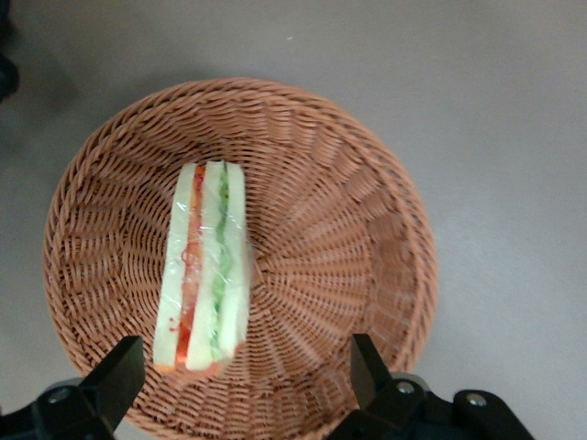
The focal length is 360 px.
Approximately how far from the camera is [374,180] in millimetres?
253

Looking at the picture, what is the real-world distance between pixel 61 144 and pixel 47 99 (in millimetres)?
39

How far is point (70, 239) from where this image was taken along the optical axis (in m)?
0.270

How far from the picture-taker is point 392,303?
278 mm

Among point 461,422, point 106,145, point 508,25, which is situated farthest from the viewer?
point 508,25

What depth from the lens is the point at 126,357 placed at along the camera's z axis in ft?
0.420

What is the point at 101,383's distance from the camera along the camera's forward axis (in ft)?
0.363

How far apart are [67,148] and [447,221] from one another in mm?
334

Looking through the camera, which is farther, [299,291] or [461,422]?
[299,291]

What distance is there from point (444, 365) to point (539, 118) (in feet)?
0.740

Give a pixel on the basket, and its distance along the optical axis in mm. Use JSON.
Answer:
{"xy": [348, 230], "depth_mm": 291}

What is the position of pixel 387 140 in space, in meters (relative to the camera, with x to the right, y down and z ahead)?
(0.076, -0.070, 0.294)

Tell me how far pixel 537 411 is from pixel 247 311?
29.3cm

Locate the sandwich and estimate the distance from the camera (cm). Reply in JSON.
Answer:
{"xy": [204, 267], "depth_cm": 22.0}

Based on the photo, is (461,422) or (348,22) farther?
(348,22)

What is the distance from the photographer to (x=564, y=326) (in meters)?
0.311

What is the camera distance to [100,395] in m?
0.110

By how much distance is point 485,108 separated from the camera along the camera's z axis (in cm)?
28.7

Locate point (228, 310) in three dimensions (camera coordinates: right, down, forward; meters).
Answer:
(-0.040, 0.051, 0.212)
